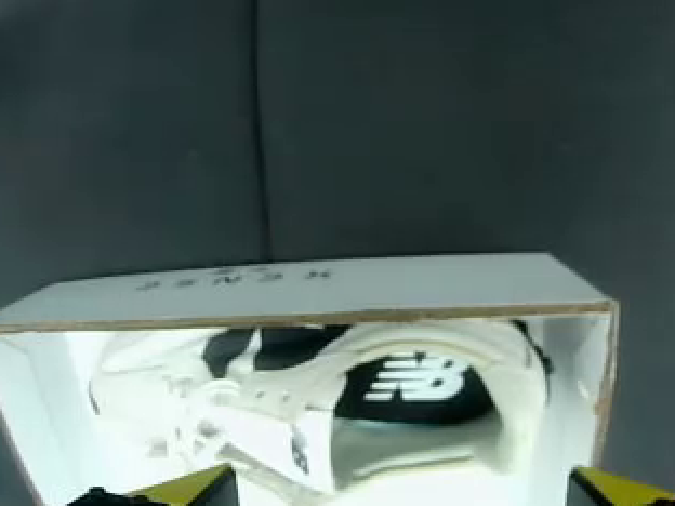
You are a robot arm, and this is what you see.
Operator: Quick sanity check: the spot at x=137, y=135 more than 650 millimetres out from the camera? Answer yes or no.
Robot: No
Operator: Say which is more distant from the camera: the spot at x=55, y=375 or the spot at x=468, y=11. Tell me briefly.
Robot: I'd go with the spot at x=55, y=375.
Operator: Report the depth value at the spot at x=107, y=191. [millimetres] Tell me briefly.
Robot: Looks like 301 millimetres.
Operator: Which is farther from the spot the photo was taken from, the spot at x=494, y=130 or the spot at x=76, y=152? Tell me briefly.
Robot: The spot at x=76, y=152, by depth.
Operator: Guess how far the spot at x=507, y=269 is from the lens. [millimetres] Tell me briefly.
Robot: It's roughly 232 millimetres from the lens.
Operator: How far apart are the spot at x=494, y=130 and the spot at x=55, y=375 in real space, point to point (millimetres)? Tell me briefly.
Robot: Around 364 millimetres, point to point.
